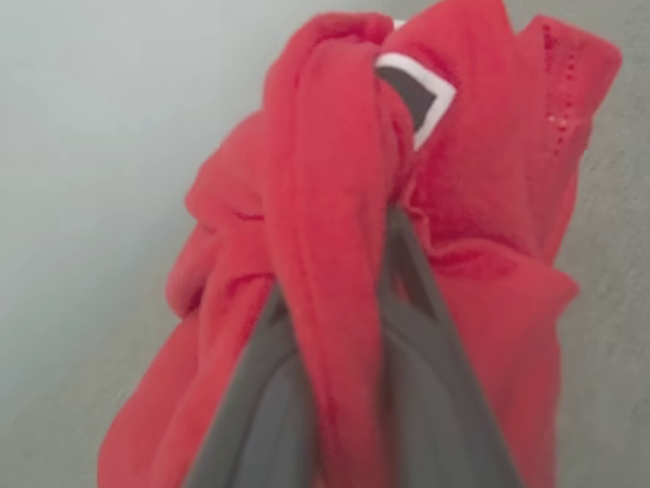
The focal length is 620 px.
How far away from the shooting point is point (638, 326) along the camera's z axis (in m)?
0.259

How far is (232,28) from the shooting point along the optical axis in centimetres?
52.0

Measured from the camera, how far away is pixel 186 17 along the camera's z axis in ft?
1.584

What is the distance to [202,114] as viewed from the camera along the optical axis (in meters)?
0.539

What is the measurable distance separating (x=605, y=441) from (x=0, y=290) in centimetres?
42.1

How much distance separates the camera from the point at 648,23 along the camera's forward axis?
36.7 cm

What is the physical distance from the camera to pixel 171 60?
1.614 feet

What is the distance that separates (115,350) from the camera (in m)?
0.328

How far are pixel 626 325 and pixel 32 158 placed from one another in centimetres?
39.6

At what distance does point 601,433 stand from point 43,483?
9.63 inches

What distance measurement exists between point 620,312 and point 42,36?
389 mm

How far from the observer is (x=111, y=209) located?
0.514 metres

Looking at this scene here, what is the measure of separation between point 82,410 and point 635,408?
0.824 ft

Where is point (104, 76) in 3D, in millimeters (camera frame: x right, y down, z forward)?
(-163, -124, 457)

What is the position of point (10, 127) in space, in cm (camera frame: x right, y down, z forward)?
(-21.3, -8.0, 42.5)

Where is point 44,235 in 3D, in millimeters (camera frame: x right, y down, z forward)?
(-211, -7, 481)

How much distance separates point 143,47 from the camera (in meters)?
0.469
